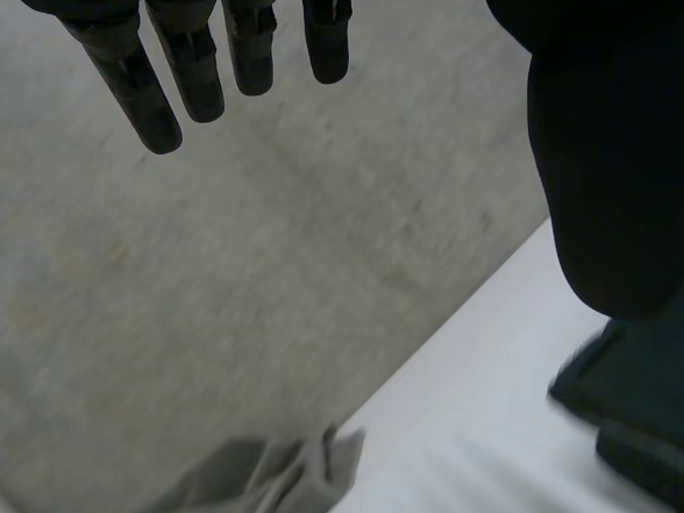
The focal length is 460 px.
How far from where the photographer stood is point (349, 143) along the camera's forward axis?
2.353ft

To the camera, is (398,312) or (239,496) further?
(398,312)

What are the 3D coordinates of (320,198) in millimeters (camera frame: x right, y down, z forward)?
(-33, -90, 704)

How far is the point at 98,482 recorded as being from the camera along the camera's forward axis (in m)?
0.624

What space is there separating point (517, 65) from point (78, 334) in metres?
0.812

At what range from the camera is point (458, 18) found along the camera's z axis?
0.765 metres

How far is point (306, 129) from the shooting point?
2.312ft

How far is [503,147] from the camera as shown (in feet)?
2.524

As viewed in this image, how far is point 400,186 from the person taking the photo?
730 millimetres

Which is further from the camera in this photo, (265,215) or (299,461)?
(265,215)

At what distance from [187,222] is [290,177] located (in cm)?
16.5

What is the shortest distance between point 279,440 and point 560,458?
437 millimetres

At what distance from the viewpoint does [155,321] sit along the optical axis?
648mm

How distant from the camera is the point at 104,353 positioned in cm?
63.3

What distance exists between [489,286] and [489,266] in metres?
0.049

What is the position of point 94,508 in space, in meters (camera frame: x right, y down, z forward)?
(-0.339, 0.346, 0.622)

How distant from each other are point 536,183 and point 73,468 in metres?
0.829

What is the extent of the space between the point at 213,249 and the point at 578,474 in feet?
1.725

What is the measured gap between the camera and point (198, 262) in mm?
664

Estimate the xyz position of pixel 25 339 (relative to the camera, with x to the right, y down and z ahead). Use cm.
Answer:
(-43.0, 11.2, 61.4)

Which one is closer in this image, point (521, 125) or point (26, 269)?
point (26, 269)
